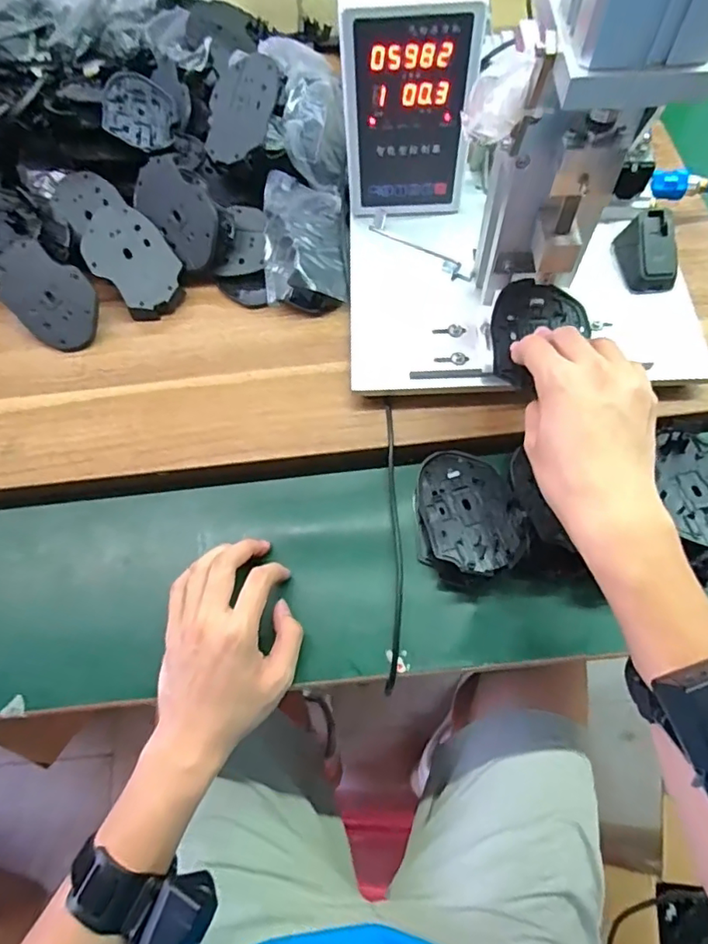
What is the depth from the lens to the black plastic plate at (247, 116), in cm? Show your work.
Edges: (258, 52), (222, 164)
Physical span across the view ≈ 11.6 cm
Apparent span = √((258 - 222)² + (164 - 52)²) = 118 px
Focal length ≈ 550 px
Depth = focal length · physical span / apparent span = 550 · 11.6 / 118 = 54.1 cm
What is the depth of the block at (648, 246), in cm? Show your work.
Edges: (644, 209), (644, 294)
Physical span across the view ≈ 7.5 cm
Apparent span = 294 - 209 = 85 px
Depth = focal length · physical span / apparent span = 550 · 7.5 / 85 = 48.5 cm
